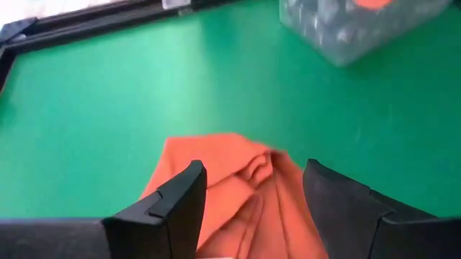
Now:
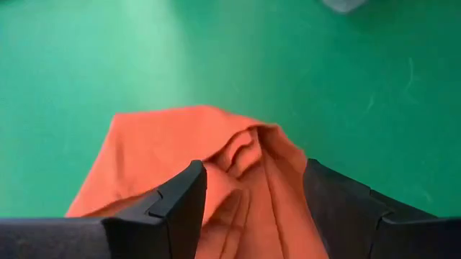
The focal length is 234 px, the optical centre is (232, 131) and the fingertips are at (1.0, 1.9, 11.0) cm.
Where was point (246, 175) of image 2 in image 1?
[262, 186]
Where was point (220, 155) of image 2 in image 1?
[244, 170]
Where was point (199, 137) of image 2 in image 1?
[228, 156]
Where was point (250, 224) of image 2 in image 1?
[263, 221]
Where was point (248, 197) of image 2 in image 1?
[262, 201]
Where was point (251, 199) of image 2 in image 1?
[264, 203]
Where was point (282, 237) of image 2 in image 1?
[287, 235]
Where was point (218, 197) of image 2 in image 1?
[241, 199]
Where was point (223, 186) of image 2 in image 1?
[244, 192]
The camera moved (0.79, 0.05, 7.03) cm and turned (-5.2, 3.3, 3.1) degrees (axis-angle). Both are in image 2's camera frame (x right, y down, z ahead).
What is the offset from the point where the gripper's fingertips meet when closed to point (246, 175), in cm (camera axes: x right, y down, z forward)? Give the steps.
Same point in image 1: (262, 186)
Lens distortion: small, but the shift is too small to rely on once the turn is undone
Depth by eye ≈ 16.1 cm
Right of the camera = (x − centre x) × depth / focal length = (246 − 232) × 16.1 / 234 = 1.0 cm
Down from the camera = (y − centre y) × depth / focal length = (175 − 131) × 16.1 / 234 = 3.0 cm
Offset = (right, down, depth) − fingertips = (1.0, 3.0, 16.1) − (1.0, 1.9, 11.0) = (0.0, 1.1, 5.1) cm
Is that point where the fingertips would close? no
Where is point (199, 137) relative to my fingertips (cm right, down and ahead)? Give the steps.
Same point in image 1: (228, 156)
Lens distortion: small, but the shift is too small to rely on once the turn is undone
Depth by eye ≈ 17.4 cm
Right of the camera = (x − centre x) × depth / focal length = (199 − 232) × 17.4 / 234 = -2.5 cm
Down from the camera = (y − centre y) × depth / focal length = (137 − 131) × 17.4 / 234 = 0.4 cm
Offset = (right, down, depth) − fingertips = (-2.5, 0.4, 17.4) − (1.0, 1.9, 11.0) = (-3.5, -1.5, 6.4) cm
Is that point where the fingertips would close? no
